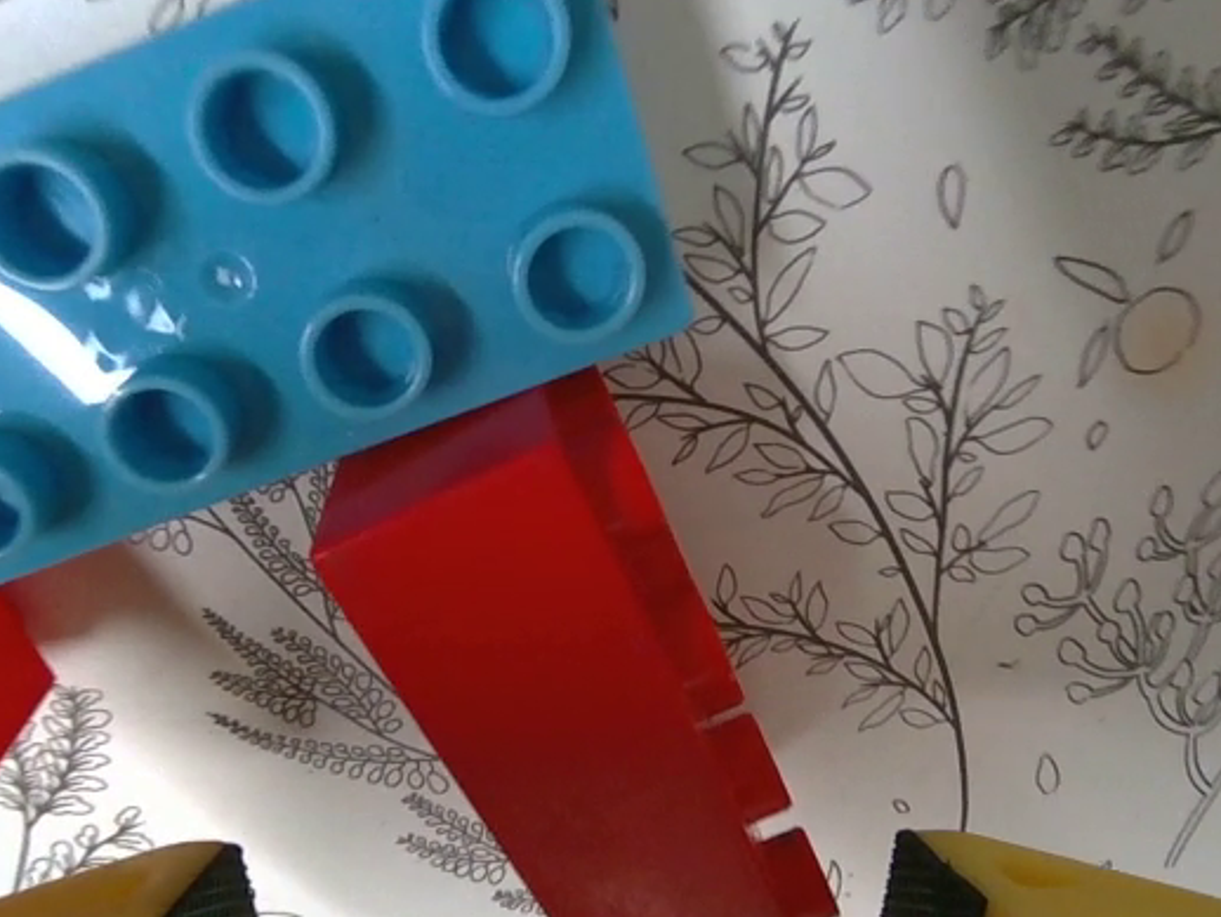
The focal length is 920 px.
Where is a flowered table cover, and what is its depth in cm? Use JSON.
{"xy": [972, 423], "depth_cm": 9.7}
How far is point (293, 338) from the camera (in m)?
0.07
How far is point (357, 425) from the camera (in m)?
0.07
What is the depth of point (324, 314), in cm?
6.3
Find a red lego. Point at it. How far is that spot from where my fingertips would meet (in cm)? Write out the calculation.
Where the fingertips would meet: pixel (570, 880), depth ~ 9.3 cm
Red lego: pixel (496, 552), depth ~ 6.4 cm
Forward = object depth - fingertip depth = 6.4 - 9.3 = -2.9 cm
Right of the fingertips ~ -0.5 cm
Down from the fingertips ~ -3.4 cm
Straight-line distance = sqrt(forward**2 + right**2 + down**2) = sqrt((-2.9)**2 + (-0.5)**2 + (-3.4)**2) = 4.5 cm
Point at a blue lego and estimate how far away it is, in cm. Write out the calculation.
Location: (350, 210)
Opposite edges: (150, 43), (307, 467)
Size in pixels = sqrt((307 - 150)**2 + (467 - 43)**2) = 452 px
Real size ~ 3.1 cm
Distance = focal length * real size / size in pixels = 920 * 3.1 / 452 = 6.3 cm
